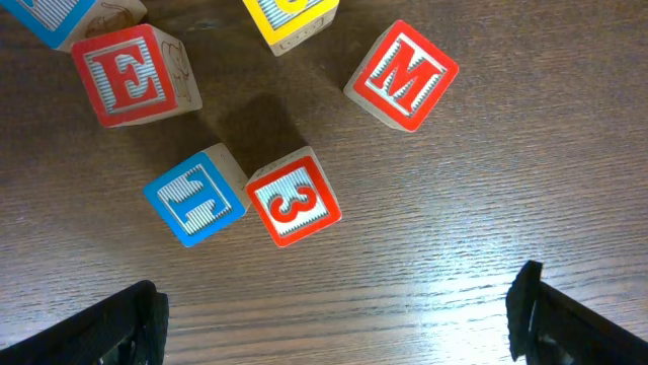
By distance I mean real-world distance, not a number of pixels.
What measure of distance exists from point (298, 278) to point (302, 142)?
2.82 inches

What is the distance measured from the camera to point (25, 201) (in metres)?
0.157

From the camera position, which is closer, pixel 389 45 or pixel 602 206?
pixel 389 45

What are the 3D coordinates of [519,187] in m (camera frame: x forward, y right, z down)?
(0.168, 0.102, 0.003)

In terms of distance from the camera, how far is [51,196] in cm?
15.7

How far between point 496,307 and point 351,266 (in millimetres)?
88

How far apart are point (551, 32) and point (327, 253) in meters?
0.150

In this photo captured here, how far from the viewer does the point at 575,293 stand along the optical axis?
185 millimetres

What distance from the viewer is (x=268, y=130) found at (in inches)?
6.10

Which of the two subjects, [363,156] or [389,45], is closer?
[389,45]

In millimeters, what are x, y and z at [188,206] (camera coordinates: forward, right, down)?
(130, -52, 10)

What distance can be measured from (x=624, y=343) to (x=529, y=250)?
0.428 ft

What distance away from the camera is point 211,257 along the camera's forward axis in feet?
0.551

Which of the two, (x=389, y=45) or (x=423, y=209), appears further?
(x=423, y=209)

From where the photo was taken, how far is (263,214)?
13.3 cm

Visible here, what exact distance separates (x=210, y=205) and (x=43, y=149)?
0.300 feet

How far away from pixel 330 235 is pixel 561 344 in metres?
0.108

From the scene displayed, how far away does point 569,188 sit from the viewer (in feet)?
0.557

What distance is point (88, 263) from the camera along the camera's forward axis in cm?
16.5

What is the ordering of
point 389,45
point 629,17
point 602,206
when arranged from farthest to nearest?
point 602,206, point 629,17, point 389,45

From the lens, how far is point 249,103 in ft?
0.498

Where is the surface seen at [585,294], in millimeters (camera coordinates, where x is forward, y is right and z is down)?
(185, 151, 64)

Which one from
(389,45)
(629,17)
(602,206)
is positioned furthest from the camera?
(602,206)
